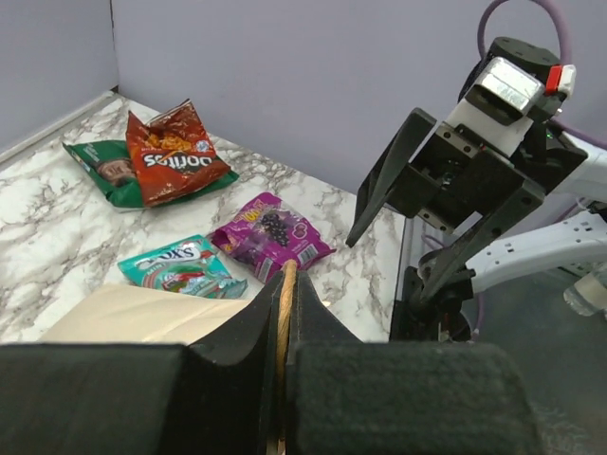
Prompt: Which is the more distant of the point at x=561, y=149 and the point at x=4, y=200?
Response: The point at x=4, y=200

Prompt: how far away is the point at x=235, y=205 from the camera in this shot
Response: Approximately 715 millimetres

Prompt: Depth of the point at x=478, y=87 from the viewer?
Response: Approximately 265 millimetres

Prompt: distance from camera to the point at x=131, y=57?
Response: Approximately 824 millimetres

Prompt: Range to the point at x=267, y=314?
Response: Approximately 97 millimetres

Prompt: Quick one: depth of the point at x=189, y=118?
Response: Approximately 725 millimetres

